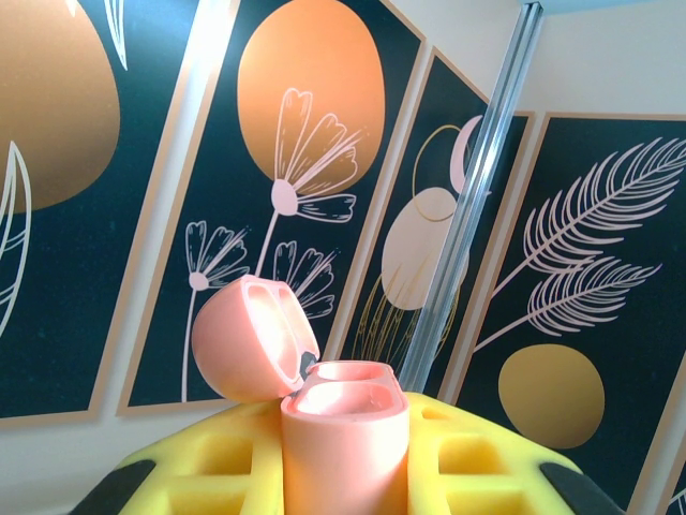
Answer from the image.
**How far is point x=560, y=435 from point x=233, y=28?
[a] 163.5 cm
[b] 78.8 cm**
[b] 78.8 cm

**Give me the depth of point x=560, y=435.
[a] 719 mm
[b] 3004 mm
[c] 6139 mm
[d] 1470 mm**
[a] 719 mm

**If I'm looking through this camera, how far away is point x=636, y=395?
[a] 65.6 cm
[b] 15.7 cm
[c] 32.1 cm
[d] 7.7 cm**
[a] 65.6 cm

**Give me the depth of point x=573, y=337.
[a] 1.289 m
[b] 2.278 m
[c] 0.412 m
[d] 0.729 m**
[d] 0.729 m

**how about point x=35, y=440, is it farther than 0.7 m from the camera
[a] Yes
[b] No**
[b] No

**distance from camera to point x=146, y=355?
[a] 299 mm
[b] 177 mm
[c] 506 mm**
[c] 506 mm

